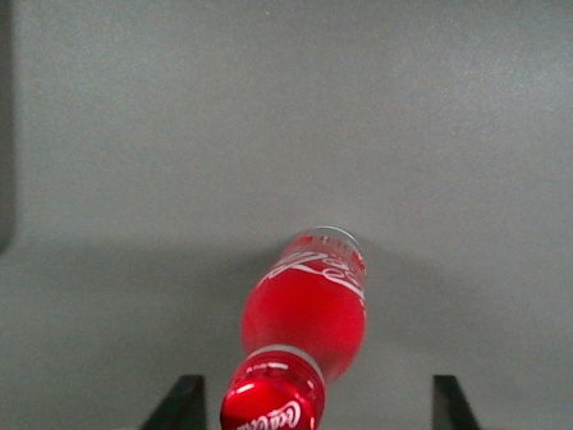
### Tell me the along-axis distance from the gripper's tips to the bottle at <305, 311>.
22 mm more.

